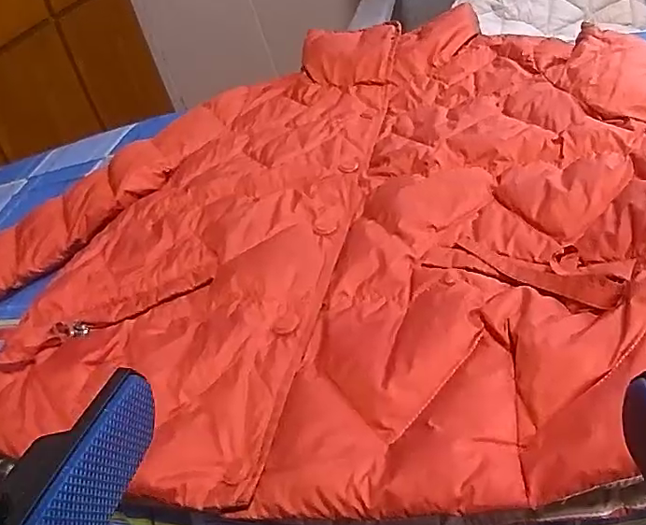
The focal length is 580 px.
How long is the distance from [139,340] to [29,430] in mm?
100

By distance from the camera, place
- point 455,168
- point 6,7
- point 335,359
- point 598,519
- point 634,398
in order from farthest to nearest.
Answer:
point 6,7 > point 455,168 > point 335,359 > point 598,519 > point 634,398

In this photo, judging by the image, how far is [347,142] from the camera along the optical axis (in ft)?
1.743

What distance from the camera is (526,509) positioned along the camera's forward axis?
0.705 ft

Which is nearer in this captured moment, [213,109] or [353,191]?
[353,191]

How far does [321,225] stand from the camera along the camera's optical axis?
43.2 cm

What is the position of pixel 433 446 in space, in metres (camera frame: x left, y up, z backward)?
(-0.046, -0.080, -0.238)

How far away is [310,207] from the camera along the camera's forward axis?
1.481 feet

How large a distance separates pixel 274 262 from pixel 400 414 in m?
0.161

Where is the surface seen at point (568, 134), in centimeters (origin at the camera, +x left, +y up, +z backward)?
(-18.5, 9.6, -40.4)

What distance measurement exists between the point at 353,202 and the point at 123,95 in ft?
4.802

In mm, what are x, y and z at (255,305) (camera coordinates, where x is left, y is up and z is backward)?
(43, -28, -368)

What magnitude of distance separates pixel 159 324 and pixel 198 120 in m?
0.342

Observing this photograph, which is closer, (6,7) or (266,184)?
(266,184)

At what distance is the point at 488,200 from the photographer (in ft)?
1.283

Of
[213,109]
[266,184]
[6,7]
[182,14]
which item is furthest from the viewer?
[182,14]

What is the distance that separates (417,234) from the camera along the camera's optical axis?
37.6 centimetres

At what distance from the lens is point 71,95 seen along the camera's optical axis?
147.4 centimetres

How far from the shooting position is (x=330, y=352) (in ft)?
1.028

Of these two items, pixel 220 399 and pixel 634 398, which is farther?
pixel 220 399

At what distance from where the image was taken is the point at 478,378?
0.863 ft

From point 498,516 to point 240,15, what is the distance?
174.4cm

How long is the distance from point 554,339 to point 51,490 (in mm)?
233
